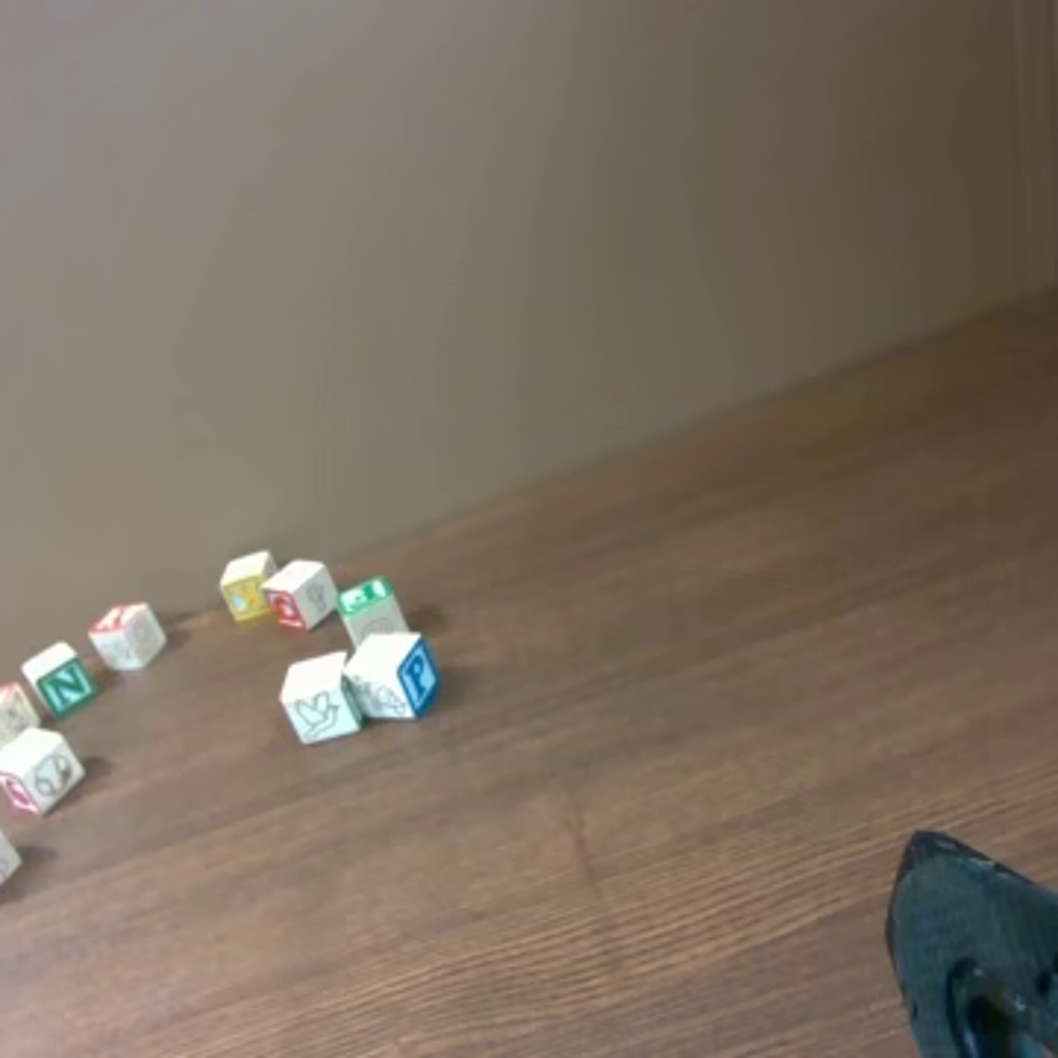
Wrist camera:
The airplane cube seen at (x=392, y=674) width? Round it. Reply in plain English.
Answer:
About 4 cm across.
